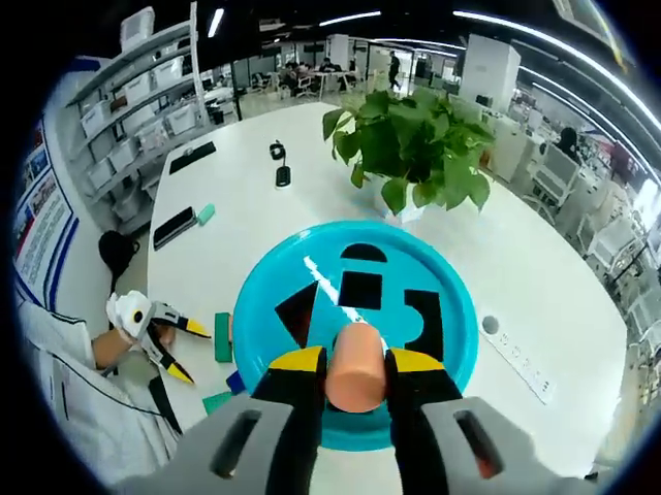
Can you tell me which is farther away, the spot at pixel [431, 137] or the spot at pixel [523, 182]? the spot at pixel [523, 182]
Can you tell me which is farther away, the spot at pixel [401, 108] or the spot at pixel [348, 177]? the spot at pixel [348, 177]
Can you tell me which is farther away, the spot at pixel [223, 240] or the spot at pixel [301, 140]? the spot at pixel [301, 140]
Need depth of the spot at pixel [527, 238] from the camera. Use inches. 19.2 inches
Please compute the straight-line distance between the spot at pixel [431, 137] and the spot at pixel [401, 108]. Use inches. 2.7 inches
